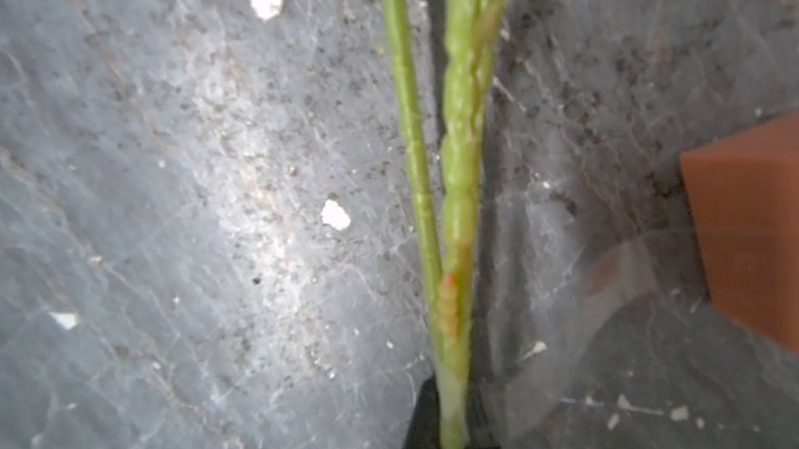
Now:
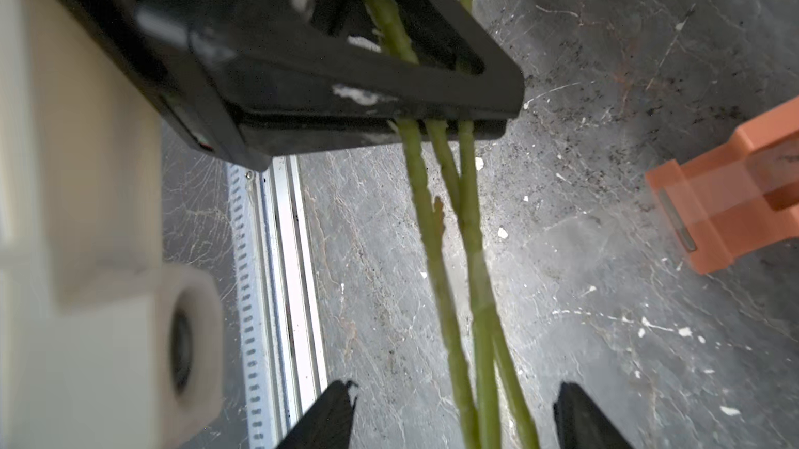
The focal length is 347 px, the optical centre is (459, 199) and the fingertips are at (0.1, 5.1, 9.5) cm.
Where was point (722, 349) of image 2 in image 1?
[724, 434]
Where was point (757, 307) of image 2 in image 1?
[782, 369]
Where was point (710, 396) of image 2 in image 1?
out of view
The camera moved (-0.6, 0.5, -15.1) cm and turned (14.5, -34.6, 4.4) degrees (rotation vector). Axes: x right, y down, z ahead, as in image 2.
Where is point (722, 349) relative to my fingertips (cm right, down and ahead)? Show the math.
Same point in image 1: (724, 434)
Lens distortion: small
Without the rotation = (724, 434) rotated by (-14.5, 34.6, -4.4) degrees = (2560, 1527)
Parallax in x = 2560 − 722 = 1838 px
Pixels from centre = 2560 − 459 = 2101 px
Depth = (focal length × move right − pixels from centre × move ahead) / parallax = (347 × (-0.6) − 2101 × (-15.1)) / 1838 = (-208.2 − (-31725.1)) / 1838 = 31516.9 / 1838 = 17.1 cm
Right of the camera ≈ 13.0 cm
Down from the camera ≈ 6.9 cm
From the fingertips = (right, down, depth) − fingertips = (13.0, 6.9, 17.1) − (0.1, 5.1, 9.5) = (12.9, 1.8, 7.6) cm
Between the fingers? no
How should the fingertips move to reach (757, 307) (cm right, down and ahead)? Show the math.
Same point in image 1: (782, 369)
Lens distortion: small
Without the rotation = (782, 369) rotated by (-14.5, 34.6, -4.4) degrees = (3472, 1444)
Parallax in x = 3472 − 757 = 2715 px
Pixels from centre = 3472 − 459 = 3013 px
Depth = (focal length × move right − pixels from centre × move ahead) / parallax = (347 × (-0.6) − 3013 × (-15.1)) / 2715 = (-208.2 − (-45496.3)) / 2715 = 45288.1 / 2715 = 16.7 cm
Right of the camera ≈ 14.5 cm
Down from the camera ≈ 4.9 cm
From the fingertips = (right, down, depth) − fingertips = (14.5, 4.9, 16.7) − (0.1, 5.1, 9.5) = (14.4, -0.2, 7.2) cm
Between the fingers? no
